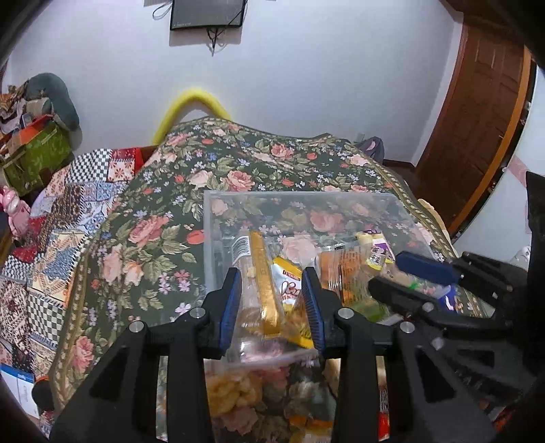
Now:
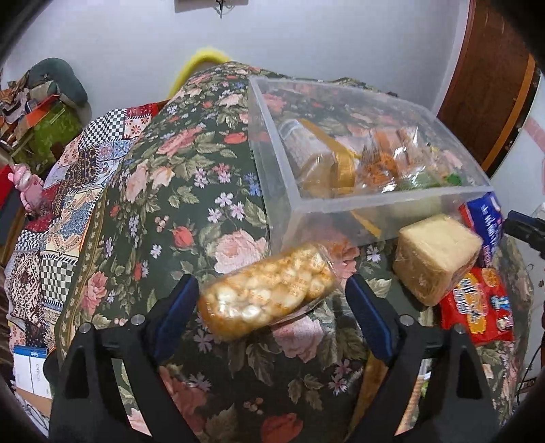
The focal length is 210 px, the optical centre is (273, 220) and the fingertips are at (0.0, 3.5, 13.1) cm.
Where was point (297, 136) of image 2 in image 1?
[241, 270]
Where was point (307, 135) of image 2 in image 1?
[247, 273]
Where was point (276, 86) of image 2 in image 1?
[231, 197]
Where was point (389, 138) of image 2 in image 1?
[329, 270]
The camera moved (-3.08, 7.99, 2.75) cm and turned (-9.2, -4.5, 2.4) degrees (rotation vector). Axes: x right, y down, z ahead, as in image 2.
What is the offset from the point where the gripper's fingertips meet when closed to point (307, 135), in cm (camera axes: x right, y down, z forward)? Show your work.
In image 1: (247, 273)
Lens distortion: too large to triangulate
Depth: about 14.4 cm
Right of the camera: about 2.5 cm
Down from the camera: about -6.3 cm
From the fingertips = (right, down, depth) - fingertips = (2.5, -6.3, 14.4) - (0.0, 3.5, 13.1) = (2.5, -9.8, 1.3) cm
Between the fingers? no
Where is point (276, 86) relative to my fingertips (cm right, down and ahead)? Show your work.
In image 1: (231, 197)
Lens distortion: too large to triangulate
Depth: about 17.4 cm
Right of the camera: about 0.3 cm
Down from the camera: about -13.0 cm
From the fingertips = (right, down, depth) - fingertips = (0.3, -13.0, 17.4) - (0.0, 3.5, 13.1) = (0.3, -16.5, 4.3) cm
Between the fingers? no
